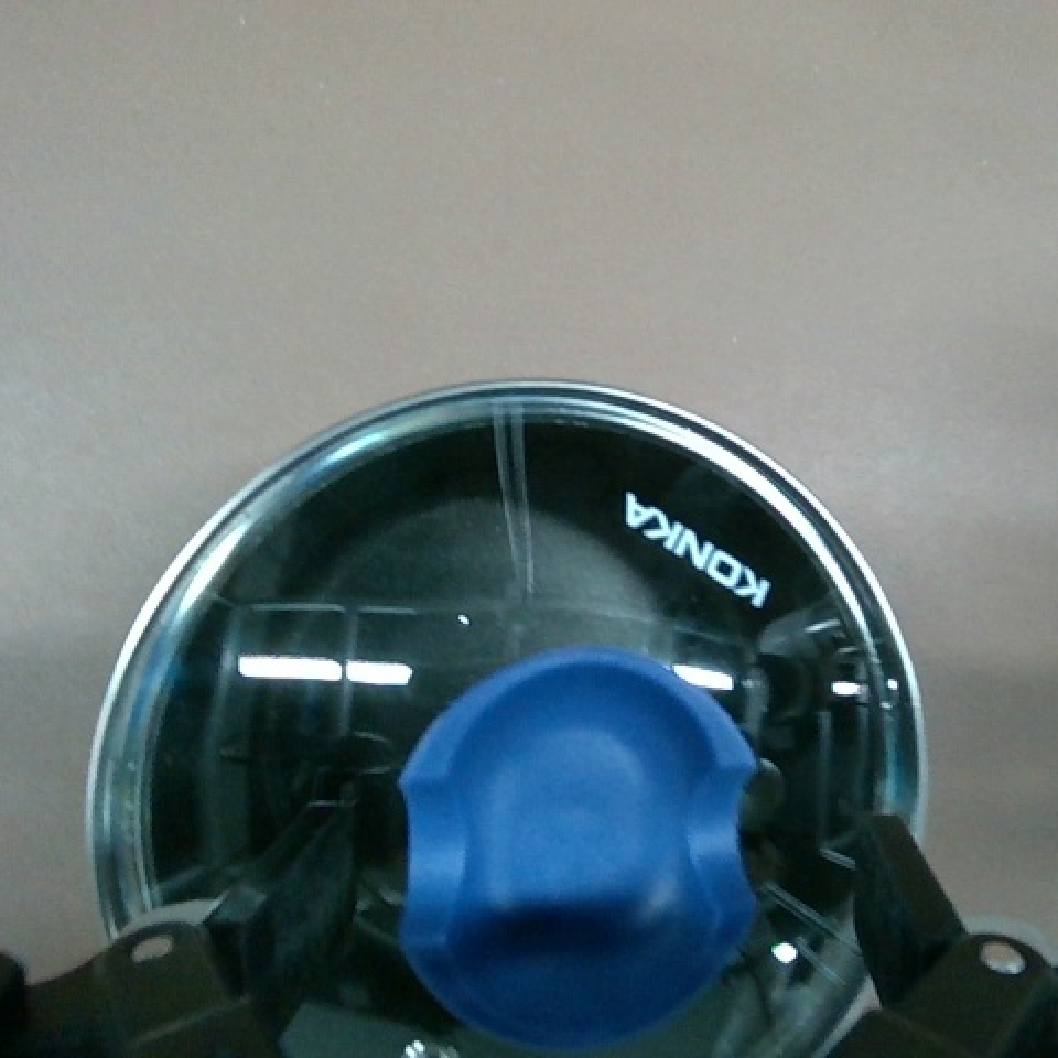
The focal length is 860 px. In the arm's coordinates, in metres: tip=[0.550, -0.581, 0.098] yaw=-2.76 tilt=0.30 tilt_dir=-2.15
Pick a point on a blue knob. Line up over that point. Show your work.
Blue knob: pixel (580, 847)
Where the gripper would land: (605, 861)
Gap right in the picture ≈ -0.009 m
Gap up in the picture ≈ 0.011 m
Picture right, in the arm's axes = (cos(yaw), sin(yaw)) = (cos(-2.76), sin(-2.76)) = (-0.928, -0.372)
Picture up, in the arm's axes = (-sin(yaw), cos(yaw)) = (0.372, -0.928)
Move = gap right * picture right + gap up * picture up = -0.009 * (-0.928, -0.372) + 0.011 * (0.372, -0.928) = (0.012, -0.007) m
Target = tip + move = (0.550, -0.581) + (0.012, -0.007) = (0.562, -0.588) m
Distance to move = sqrt(0.012^2 + (-0.007)^2) = 0.014 m
Already lined up (within 0.02 m)? 0.014 < 0.02, so yes
